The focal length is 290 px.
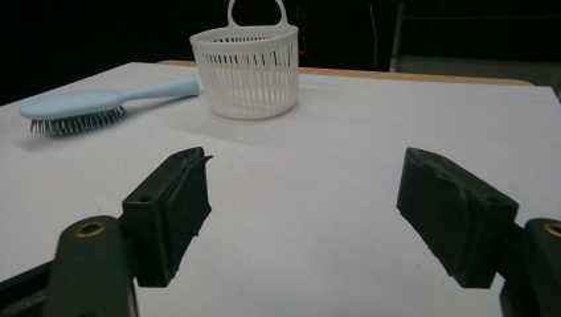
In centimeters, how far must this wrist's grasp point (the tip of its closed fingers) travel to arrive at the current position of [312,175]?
14.2

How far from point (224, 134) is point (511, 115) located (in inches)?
12.62

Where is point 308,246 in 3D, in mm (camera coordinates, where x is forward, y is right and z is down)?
(188, 19, 58)

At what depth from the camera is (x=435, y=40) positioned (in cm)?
143.7

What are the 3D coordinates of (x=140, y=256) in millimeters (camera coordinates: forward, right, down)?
(69, -33, 24)

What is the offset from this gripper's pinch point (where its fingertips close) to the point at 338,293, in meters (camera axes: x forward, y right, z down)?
(0.047, 0.024, 0.069)

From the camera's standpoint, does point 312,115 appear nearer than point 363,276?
No

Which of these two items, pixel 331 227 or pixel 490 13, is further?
pixel 490 13

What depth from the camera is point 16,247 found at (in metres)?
0.211

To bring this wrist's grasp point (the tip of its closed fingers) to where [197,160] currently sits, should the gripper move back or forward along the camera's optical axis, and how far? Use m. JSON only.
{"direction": "back", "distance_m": 0.024}

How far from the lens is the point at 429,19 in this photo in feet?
4.588

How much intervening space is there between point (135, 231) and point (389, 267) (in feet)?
0.495

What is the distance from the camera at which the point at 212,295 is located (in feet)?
0.543

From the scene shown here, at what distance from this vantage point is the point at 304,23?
1628 mm

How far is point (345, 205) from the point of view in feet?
0.713

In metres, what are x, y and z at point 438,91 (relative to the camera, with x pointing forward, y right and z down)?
(0.385, 0.214, -0.090)

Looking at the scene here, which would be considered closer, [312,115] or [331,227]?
[331,227]

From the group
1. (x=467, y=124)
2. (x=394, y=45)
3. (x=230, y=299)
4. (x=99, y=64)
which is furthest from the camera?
(x=394, y=45)

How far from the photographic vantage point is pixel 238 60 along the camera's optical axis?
1.011ft

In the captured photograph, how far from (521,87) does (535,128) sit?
0.131 meters

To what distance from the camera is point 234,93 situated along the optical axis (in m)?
0.334

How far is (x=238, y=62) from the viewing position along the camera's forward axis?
1.015 ft

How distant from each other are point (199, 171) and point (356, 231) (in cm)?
13.8

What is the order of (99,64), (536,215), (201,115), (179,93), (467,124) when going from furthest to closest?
(99,64) → (179,93) → (201,115) → (467,124) → (536,215)

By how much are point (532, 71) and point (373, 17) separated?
30.01 inches

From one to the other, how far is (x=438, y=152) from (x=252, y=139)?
0.610 feet

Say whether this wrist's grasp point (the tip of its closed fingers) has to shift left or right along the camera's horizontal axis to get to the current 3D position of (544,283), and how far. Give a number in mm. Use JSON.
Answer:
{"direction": "right", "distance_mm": 41}
